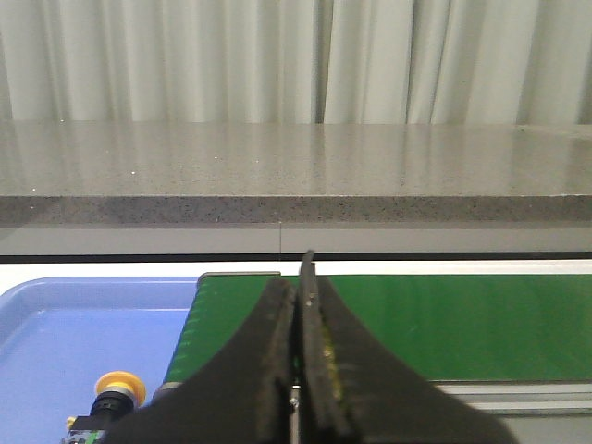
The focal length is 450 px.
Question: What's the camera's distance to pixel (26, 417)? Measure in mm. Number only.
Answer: 359

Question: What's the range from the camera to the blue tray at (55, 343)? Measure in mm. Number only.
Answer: 446

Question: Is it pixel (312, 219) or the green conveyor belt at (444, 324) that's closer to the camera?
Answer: green conveyor belt at (444, 324)

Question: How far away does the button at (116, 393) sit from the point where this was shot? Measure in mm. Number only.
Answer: 345

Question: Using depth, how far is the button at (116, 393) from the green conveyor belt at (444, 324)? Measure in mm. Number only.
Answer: 260

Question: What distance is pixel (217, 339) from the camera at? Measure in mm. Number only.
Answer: 349

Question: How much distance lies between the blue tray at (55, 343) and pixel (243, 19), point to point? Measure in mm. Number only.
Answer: 875

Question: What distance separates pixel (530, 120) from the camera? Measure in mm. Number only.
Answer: 1230

